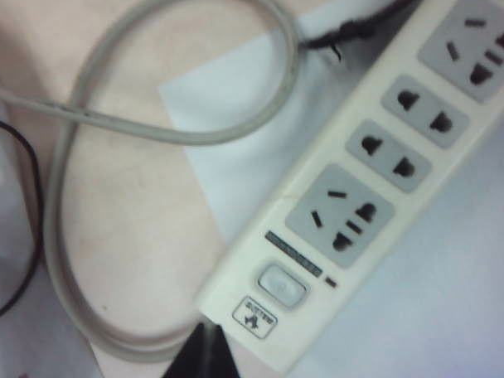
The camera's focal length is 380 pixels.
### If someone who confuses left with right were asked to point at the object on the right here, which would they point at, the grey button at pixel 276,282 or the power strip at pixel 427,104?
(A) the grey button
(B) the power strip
A

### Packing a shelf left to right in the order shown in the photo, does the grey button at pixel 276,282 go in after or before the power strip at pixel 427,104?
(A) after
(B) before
B

